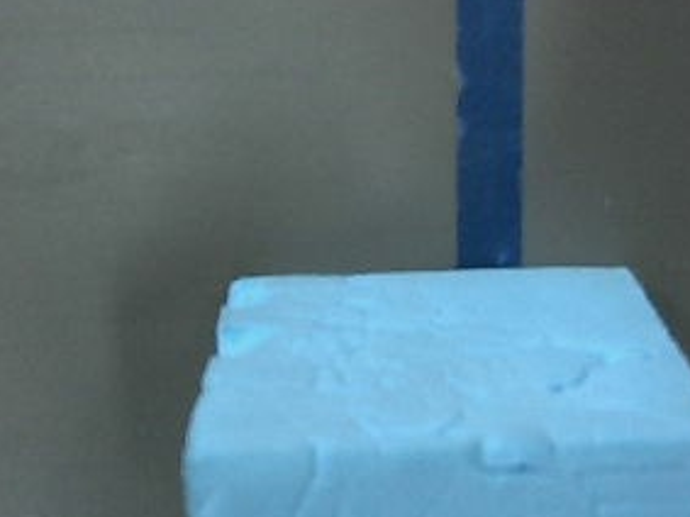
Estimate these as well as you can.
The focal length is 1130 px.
Which one is more distant from the lens: the surface at <245, 427> or the surface at <37, 318>?
surface at <37, 318>

Which is the far one, the surface at <640, 169> or the surface at <408, 445>?
surface at <640, 169>

Is it the surface at <276, 488> or the surface at <474, 32> that's closer to the camera?
surface at <276, 488>

The surface at <245, 427> is how far from the surface at <37, 318> in inches?
2.6

